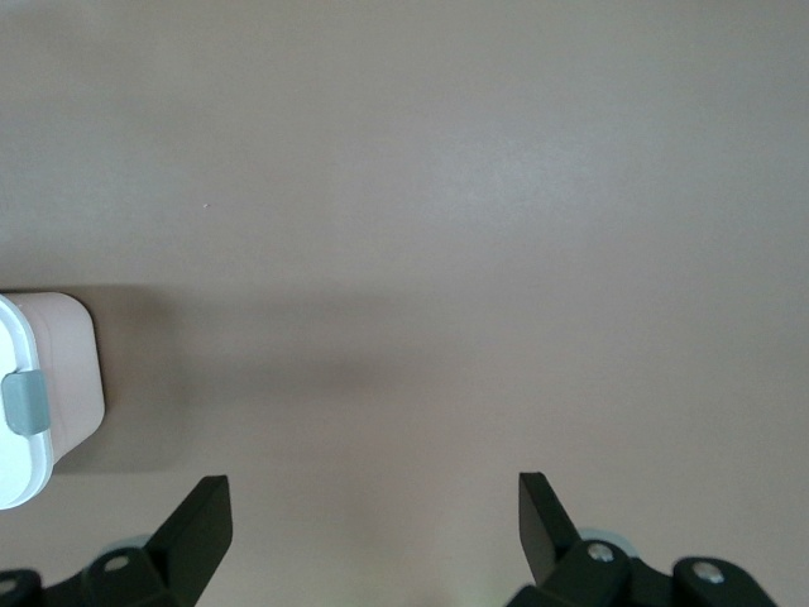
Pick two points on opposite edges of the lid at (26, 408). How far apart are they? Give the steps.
Real size ≈ 19.0 cm
Edge pixels: (26, 321), (26, 501)
Size in pixels = 501 - 321 = 180 px
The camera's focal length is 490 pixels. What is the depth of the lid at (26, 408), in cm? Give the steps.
Depth = focal length × real size / size in pixels = 490 × 19.0 / 180 = 51.7 cm
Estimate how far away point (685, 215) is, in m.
0.58
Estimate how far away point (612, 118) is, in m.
0.57
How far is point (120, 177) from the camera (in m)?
0.60
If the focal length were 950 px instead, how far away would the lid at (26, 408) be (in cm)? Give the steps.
Depth = focal length × real size / size in pixels = 950 × 19.0 / 180 = 100.3 cm
